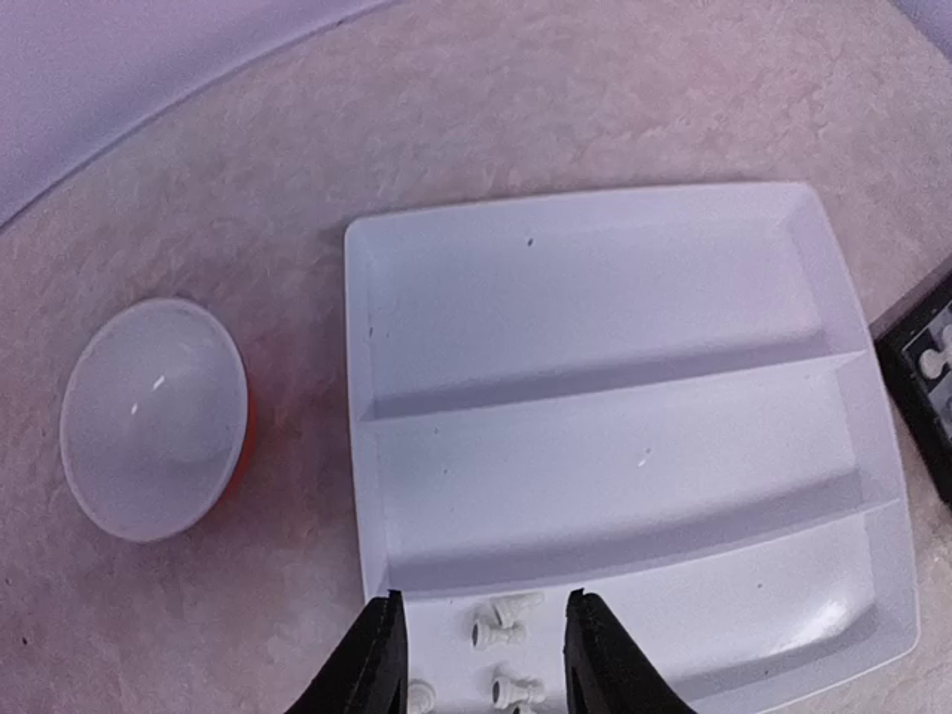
measured fingertip distance to the white bowl seen at [153, 420]: 236 mm
the white tray seen at [619, 397] approach depth from the gripper tips: 159 mm
the white tray seen at [619, 397] side-to-side offset from the fingertips: 70 mm right
